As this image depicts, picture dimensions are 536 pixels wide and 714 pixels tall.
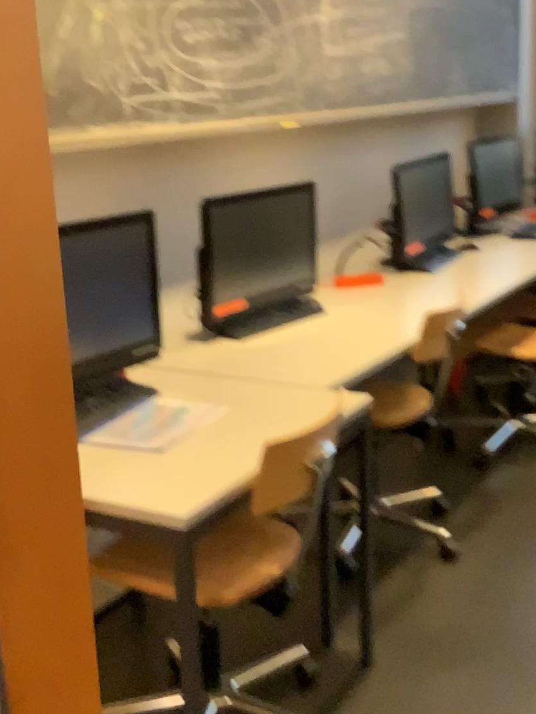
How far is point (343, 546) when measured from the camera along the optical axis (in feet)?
8.88

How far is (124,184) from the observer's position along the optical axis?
335cm

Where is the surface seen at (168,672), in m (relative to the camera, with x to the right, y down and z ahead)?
(-0.20, 0.64, 2.15)

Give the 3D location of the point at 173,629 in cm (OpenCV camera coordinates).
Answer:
(-19, 55, 212)

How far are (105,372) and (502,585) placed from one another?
1.32 m

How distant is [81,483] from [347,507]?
2.89 feet

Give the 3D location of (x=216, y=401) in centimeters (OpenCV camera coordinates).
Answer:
(-12, 11, 248)

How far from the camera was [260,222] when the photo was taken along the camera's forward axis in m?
3.36

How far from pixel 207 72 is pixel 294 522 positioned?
4.99 ft

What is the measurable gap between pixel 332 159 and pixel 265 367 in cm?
197

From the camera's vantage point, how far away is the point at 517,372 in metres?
4.44

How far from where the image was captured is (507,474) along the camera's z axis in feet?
12.7

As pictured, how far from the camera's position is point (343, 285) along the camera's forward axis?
3710mm

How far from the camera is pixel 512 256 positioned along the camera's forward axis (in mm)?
4350

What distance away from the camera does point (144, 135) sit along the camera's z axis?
10.2ft

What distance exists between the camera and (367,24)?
416 centimetres
